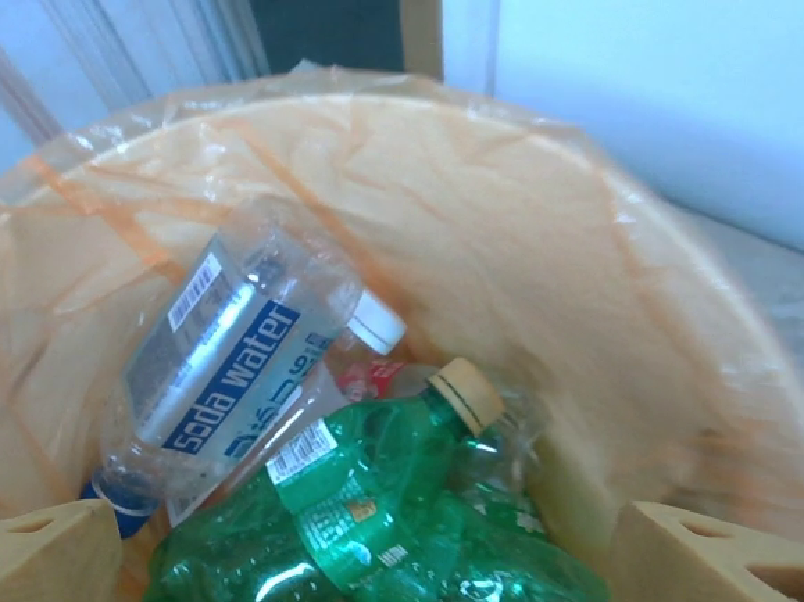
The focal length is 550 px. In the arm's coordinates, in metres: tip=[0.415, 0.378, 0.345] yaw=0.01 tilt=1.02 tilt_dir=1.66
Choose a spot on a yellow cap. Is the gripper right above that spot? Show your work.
Yellow cap: at (461, 382)
Spot straight below the gripper: (409, 598)
Gap right in the image ≈ 0.025 m
Gap up in the image ≈ 0.076 m
Image right, in the arm's axes = (cos(yaw), sin(yaw)) = (cos(0.01), sin(0.01)) = (1.000, 0.010)
Image up, in the arm's axes = (-sin(yaw), cos(yaw)) = (-0.010, 1.000)
Move = gap right * image right + gap up * image up = 0.025 * (1.000, 0.010) + 0.076 * (-0.010, 1.000) = (0.024, 0.076) m
Target = tip + move = (0.415, 0.378) + (0.024, 0.076) = (0.439, 0.454) m
Length of the move = sqrt(0.024^2 + 0.076^2) = 0.080 m
Lined up (within 0.02 m)? 0.080 >= 0.02, so no
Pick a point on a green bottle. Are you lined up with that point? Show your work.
Green bottle: at (338, 509)
Spot straight below the gripper: (409, 598)
Gap right in the image ≈ -0.025 m
Gap up in the image ≈ 0.028 m
Image right, in the arm's axes = (cos(yaw), sin(yaw)) = (cos(0.01), sin(0.01)) = (1.000, 0.010)
Image up, in the arm's axes = (-sin(yaw), cos(yaw)) = (-0.010, 1.000)
Move = gap right * image right + gap up * image up = -0.025 * (1.000, 0.010) + 0.028 * (-0.010, 1.000) = (-0.025, 0.028) m
Target = tip + move = (0.415, 0.378) + (-0.025, 0.028) = (0.390, 0.406) m
Length of the move = sqrt((-0.025)^2 + 0.028^2) = 0.038 m
Lined up (within 0.02 m)? 0.038 >= 0.02, so no
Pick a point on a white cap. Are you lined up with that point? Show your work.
White cap: at (374, 322)
Spot straight below the gripper: (409, 598)
Gap right in the image ≈ -0.011 m
Gap up in the image ≈ 0.111 m
Image right, in the arm's axes = (cos(yaw), sin(yaw)) = (cos(0.01), sin(0.01)) = (1.000, 0.010)
Image up, in the arm's axes = (-sin(yaw), cos(yaw)) = (-0.010, 1.000)
Move = gap right * image right + gap up * image up = -0.011 * (1.000, 0.010) + 0.111 * (-0.010, 1.000) = (-0.012, 0.111) m
Target = tip + move = (0.415, 0.378) + (-0.012, 0.111) = (0.403, 0.489) m
Length of the move = sqrt((-0.012)^2 + 0.111^2) = 0.112 m
Lined up (within 0.02 m)? 0.112 >= 0.02, so no
